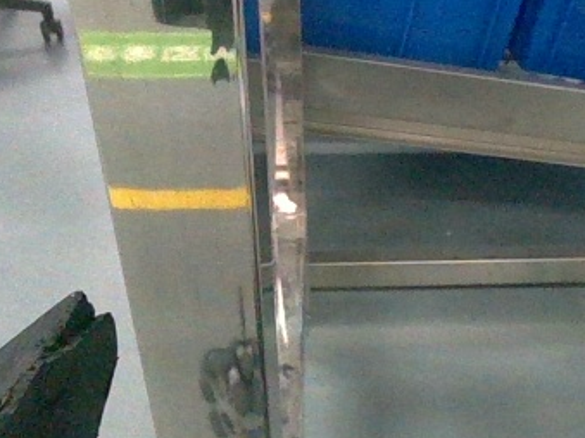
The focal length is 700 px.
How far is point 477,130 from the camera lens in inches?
33.55

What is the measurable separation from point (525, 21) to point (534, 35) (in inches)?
0.98

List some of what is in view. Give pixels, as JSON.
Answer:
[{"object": "shiny steel post", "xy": [183, 168]}]

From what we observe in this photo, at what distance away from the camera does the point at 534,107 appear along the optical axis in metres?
0.831

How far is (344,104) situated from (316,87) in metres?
0.041

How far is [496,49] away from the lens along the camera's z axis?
2.741 feet

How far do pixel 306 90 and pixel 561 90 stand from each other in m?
0.311

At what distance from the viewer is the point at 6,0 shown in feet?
5.701

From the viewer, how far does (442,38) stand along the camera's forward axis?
32.63 inches

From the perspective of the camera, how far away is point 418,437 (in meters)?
0.774

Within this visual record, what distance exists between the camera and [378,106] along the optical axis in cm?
83.4

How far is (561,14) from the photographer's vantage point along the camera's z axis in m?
0.809

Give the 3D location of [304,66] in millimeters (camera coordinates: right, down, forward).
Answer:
(14, -180, 804)

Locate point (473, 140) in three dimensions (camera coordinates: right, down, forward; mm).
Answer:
(228, -100, 860)
